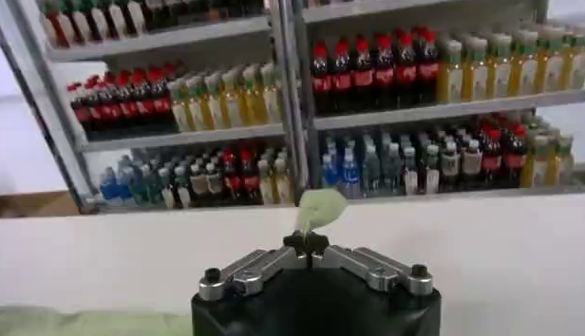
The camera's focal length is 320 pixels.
What's the z-distance of pixel [81, 21] from the camera, in cm? Answer: I'd say 115.4 cm.
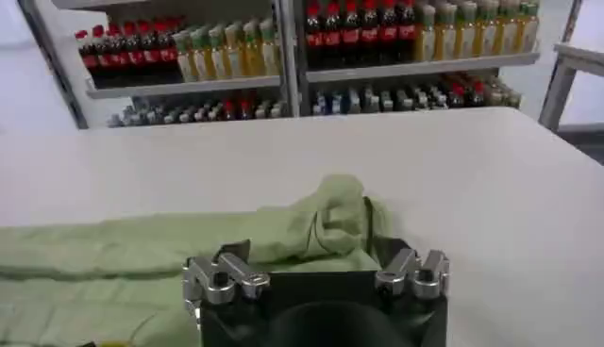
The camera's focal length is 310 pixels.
What's the z-distance of pixel [25, 78] from the camera, in cm? Answer: I'd say 200.4 cm.
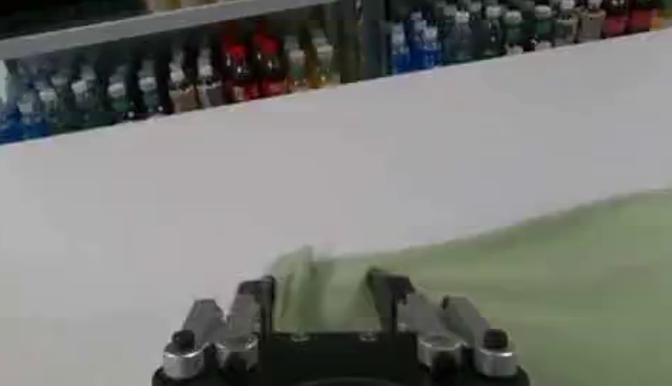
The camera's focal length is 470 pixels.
What's the z-distance of pixel [283, 226] from the camera, in cm? Answer: I'd say 27.7 cm.
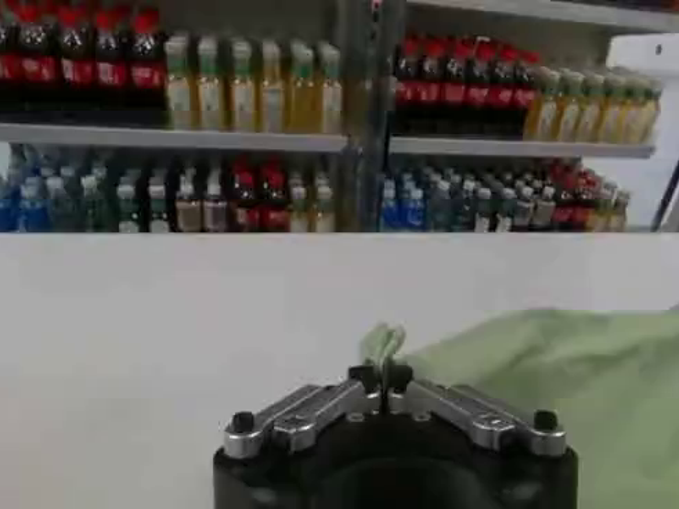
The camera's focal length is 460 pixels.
What's the z-distance of pixel [643, 78] from the camera, in cm? Answer: I'd say 132.5 cm.
